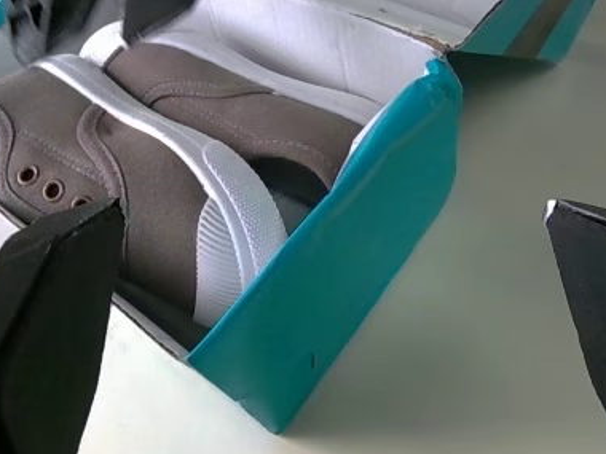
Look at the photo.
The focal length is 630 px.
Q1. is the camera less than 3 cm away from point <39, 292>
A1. No.

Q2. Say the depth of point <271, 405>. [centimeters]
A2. 21.5 cm.

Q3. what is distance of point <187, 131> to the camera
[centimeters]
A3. 22.8 cm.

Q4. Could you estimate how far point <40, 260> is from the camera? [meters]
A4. 0.074 m.

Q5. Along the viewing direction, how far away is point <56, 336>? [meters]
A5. 0.074 m.

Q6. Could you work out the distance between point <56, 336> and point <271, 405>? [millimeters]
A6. 150 mm.

